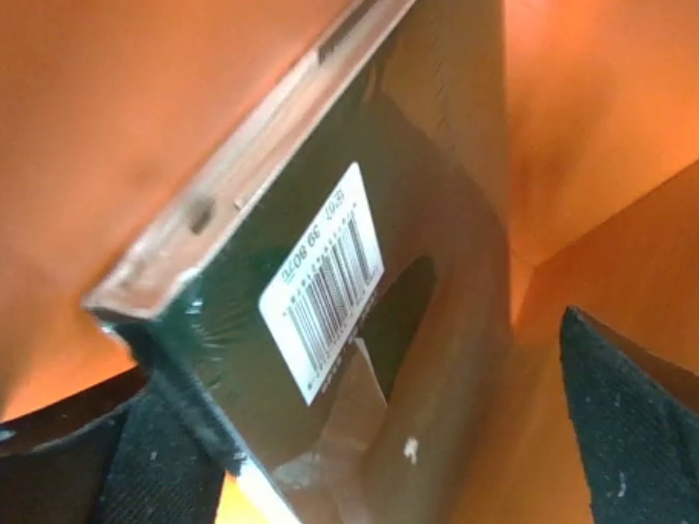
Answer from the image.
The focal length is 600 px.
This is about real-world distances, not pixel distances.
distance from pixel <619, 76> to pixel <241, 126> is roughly 19.2 cm
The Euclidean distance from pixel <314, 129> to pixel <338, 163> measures 1.1 cm.
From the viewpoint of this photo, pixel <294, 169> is 9.8 cm away.
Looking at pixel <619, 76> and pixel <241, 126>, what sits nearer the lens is pixel <241, 126>.
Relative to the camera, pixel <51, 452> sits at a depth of 7.5 cm.
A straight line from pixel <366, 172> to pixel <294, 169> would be 2.5 cm long.
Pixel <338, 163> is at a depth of 11.0 cm.
